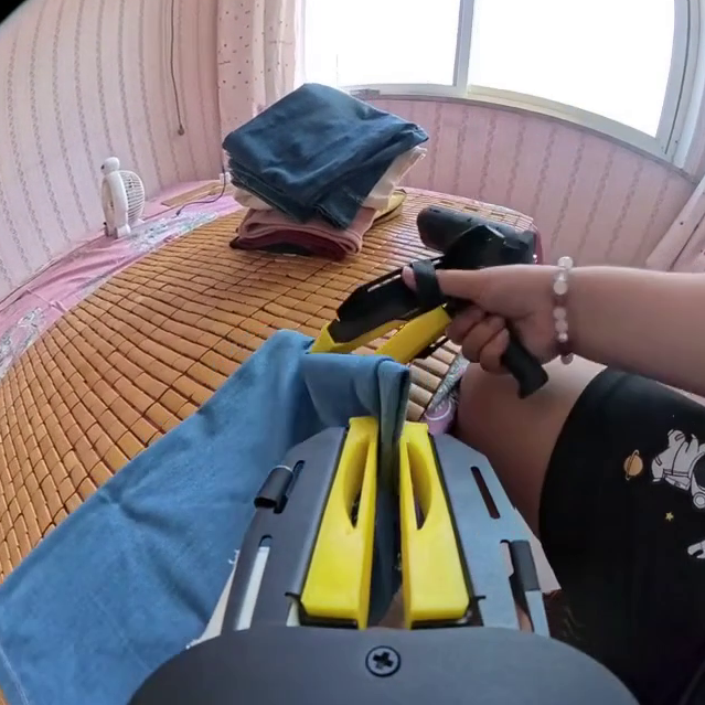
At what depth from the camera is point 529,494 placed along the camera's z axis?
0.221 meters

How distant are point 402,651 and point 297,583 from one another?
0.029 meters

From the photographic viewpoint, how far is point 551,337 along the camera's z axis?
0.201m

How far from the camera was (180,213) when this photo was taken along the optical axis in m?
1.138

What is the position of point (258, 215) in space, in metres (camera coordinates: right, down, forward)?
(-0.193, -0.281, 0.602)

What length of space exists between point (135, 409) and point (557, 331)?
1.563ft

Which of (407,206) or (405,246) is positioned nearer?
(405,246)

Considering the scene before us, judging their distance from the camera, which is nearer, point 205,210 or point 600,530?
point 600,530

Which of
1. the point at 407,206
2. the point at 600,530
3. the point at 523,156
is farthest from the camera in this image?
the point at 523,156

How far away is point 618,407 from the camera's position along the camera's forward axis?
7.05 inches

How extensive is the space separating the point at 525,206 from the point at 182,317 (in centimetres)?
157.6

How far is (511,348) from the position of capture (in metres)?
0.220

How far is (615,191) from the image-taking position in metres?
1.036

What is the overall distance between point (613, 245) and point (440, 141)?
39.86 inches

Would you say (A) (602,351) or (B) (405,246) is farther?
(B) (405,246)

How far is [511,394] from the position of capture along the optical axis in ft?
0.882

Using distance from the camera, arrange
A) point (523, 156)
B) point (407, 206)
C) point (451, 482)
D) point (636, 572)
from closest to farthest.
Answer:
point (451, 482) → point (636, 572) → point (407, 206) → point (523, 156)

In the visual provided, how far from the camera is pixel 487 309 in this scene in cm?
22.4

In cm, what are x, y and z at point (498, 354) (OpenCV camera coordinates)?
(11.2, -0.1, 22.3)

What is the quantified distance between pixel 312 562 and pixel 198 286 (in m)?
0.637

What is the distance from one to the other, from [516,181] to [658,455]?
1.605 m

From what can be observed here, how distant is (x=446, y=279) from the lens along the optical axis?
9.05 inches

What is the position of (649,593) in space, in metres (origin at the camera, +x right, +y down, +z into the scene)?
(0.188, 0.144, 0.095)
